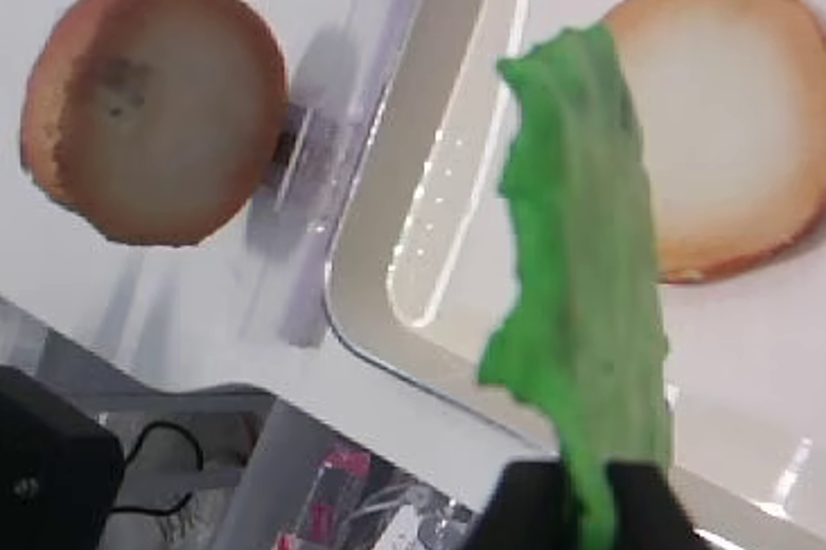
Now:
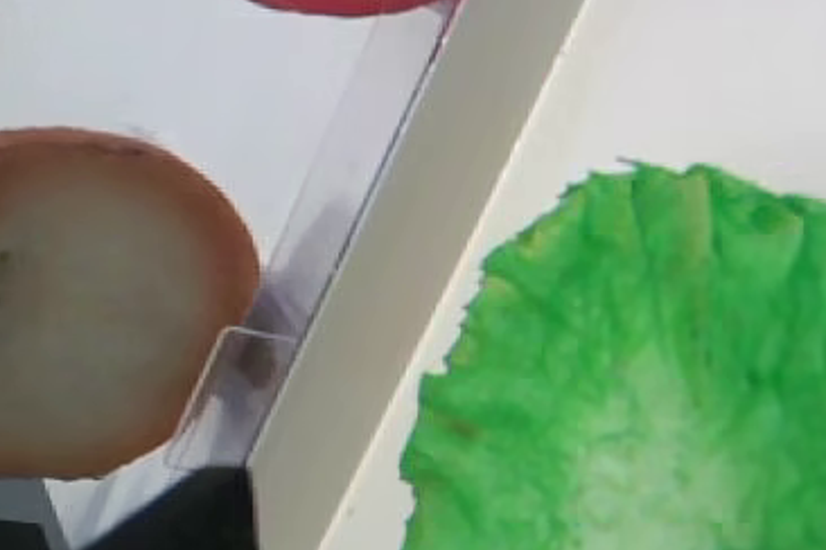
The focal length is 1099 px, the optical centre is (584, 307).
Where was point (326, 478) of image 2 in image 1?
[391, 203]
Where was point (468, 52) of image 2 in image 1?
out of view
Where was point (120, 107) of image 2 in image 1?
out of view
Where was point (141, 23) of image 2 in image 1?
out of view
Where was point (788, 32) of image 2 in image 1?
out of view
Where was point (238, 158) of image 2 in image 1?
hidden
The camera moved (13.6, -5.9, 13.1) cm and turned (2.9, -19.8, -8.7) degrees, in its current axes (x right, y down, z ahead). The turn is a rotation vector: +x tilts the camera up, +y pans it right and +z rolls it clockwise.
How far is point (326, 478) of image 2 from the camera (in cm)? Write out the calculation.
Same point in image 1: (391, 203)
Lens distortion: small
With the camera's turn undone = (391, 203) rotated by (-2.9, 19.8, 8.7) degrees = (787, 260)
Shift in x = 787 - 326 = 461 px
Pixels from centre = 787 - 584 = 203 px
Depth = (focal length * move right - pixels from centre * move ahead) / shift = (1099 * 13.6 - 203 * 13.1) / 461 = (14946.4 - 2659.3) / 461 = 12287.1 / 461 = 26.7 cm
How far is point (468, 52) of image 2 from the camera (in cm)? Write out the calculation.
Same point in image 1: out of view, so can't triangulate
Depth ~ 24.1 cm
